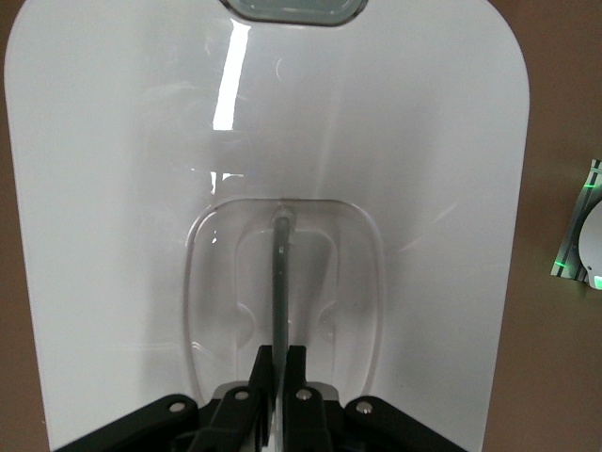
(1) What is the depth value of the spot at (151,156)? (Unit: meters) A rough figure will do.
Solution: It's about 0.17 meters away.
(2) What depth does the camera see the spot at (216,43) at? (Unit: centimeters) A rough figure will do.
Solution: Estimated at 16 centimeters.
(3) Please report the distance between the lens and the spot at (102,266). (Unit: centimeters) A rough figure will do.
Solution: The depth is 18 centimeters.
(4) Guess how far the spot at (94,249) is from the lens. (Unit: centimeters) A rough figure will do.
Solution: The camera is 17 centimeters from the spot at (94,249).
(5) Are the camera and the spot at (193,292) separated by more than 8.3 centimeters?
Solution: Yes.
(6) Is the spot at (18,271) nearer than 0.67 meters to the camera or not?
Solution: Yes.
